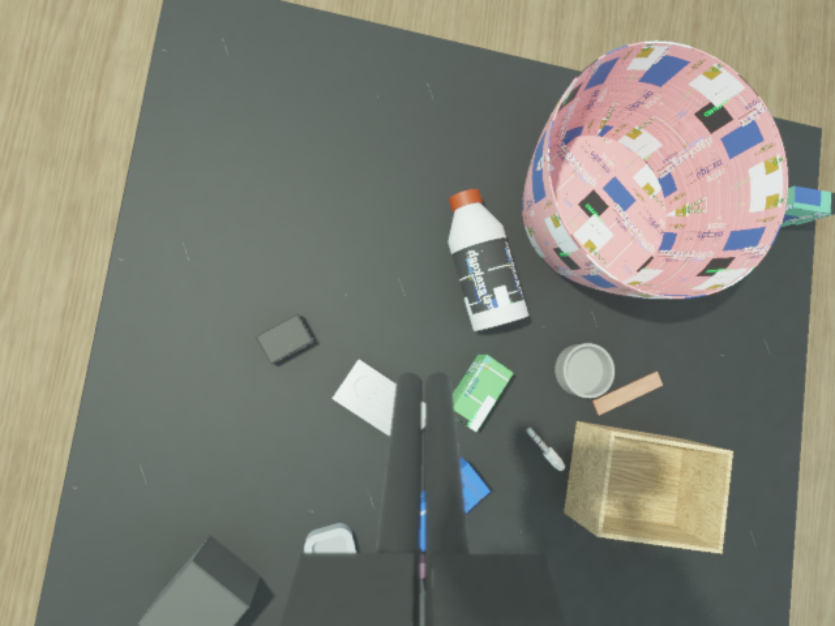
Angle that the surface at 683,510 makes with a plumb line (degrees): 0 deg
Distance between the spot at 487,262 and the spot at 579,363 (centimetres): 15.2 cm
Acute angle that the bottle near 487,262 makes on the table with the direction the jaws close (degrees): 74 deg
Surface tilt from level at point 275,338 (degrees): 0 deg
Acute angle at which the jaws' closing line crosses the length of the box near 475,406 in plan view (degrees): 56 deg
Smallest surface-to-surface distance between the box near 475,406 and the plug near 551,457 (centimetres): 4.9 cm
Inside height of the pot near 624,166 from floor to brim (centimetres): 12.2 cm
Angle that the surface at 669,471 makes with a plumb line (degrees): 90 deg
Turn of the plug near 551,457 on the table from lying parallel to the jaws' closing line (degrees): 48 deg
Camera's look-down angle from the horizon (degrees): 80 deg
